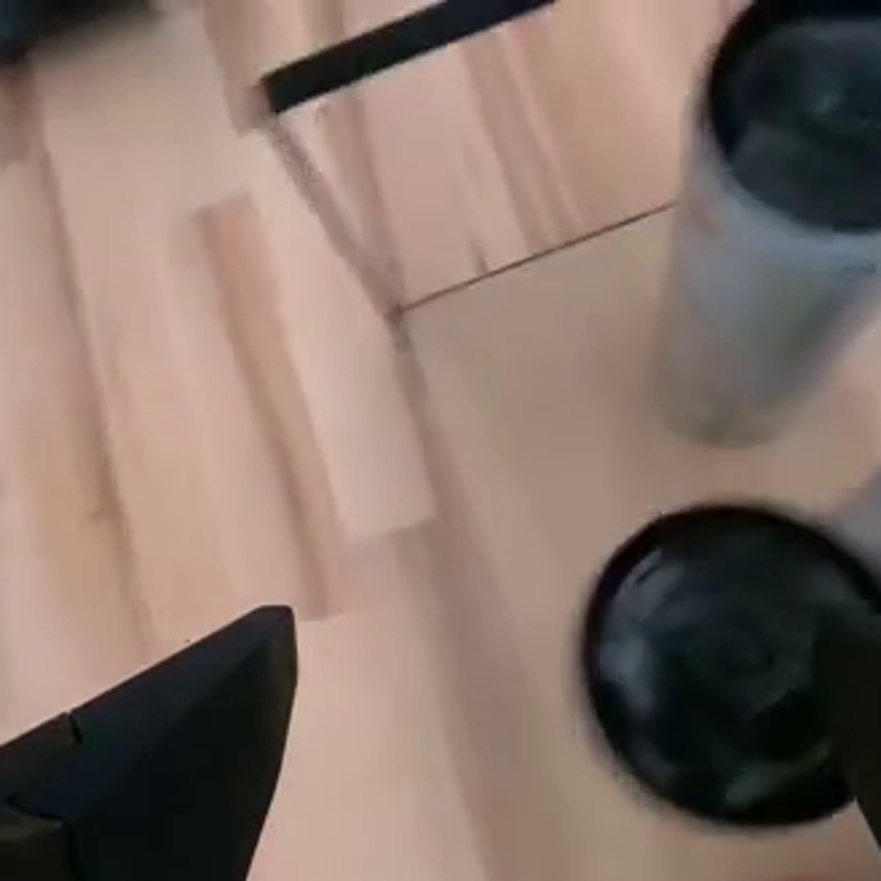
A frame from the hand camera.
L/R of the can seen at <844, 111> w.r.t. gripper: Right.
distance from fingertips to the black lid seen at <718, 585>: 44 millimeters.
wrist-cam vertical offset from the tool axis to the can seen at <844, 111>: Up by 65 millimeters.
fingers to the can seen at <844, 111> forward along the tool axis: 79 millimeters.
